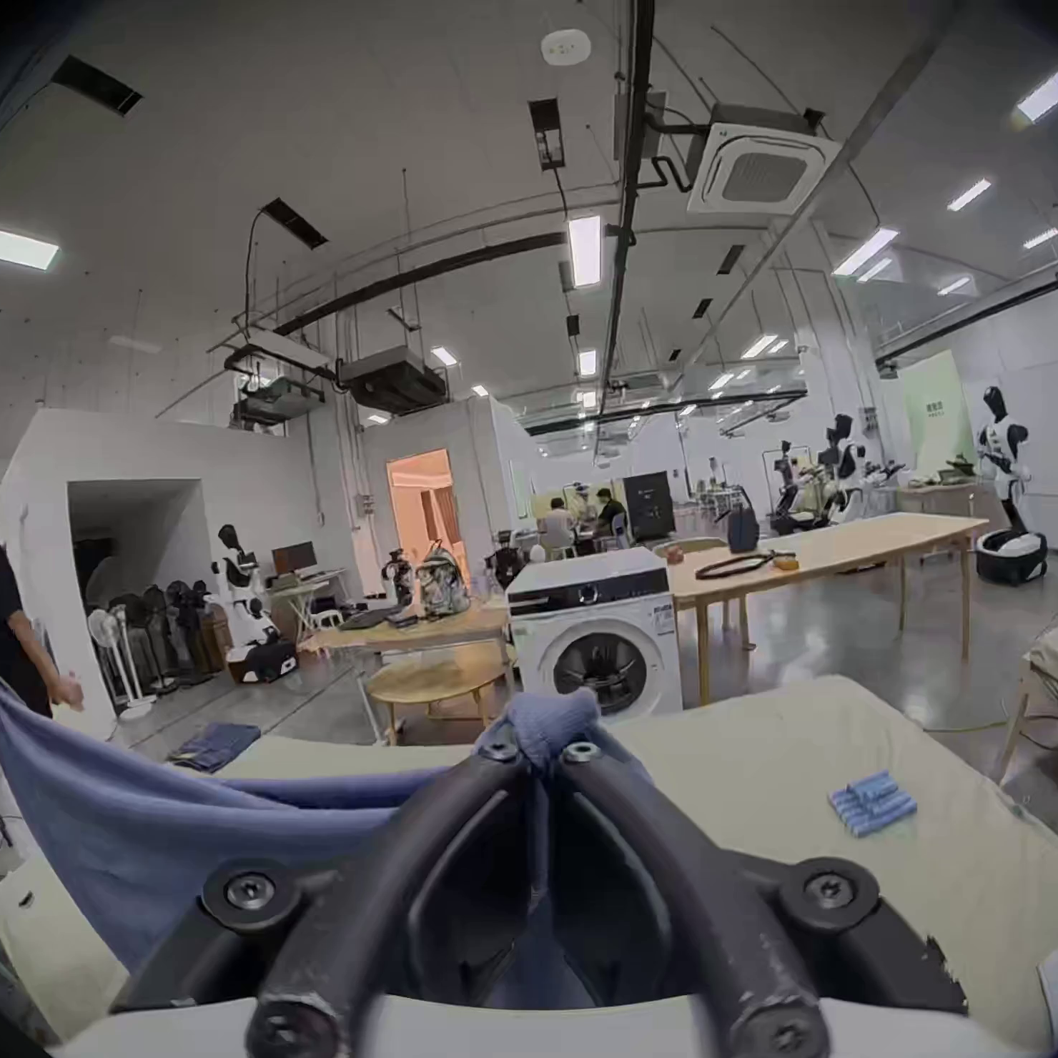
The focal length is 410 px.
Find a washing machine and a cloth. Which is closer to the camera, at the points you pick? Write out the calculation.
Washing machine: pixel (592, 623), depth ≈ 142.0 cm
Cloth: pixel (216, 745), depth ≈ 90.5 cm
Comparison: 90.5 < 142.0
Answer: cloth
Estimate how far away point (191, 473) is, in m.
3.80
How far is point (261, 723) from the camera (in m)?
2.40
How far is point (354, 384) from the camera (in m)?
5.01
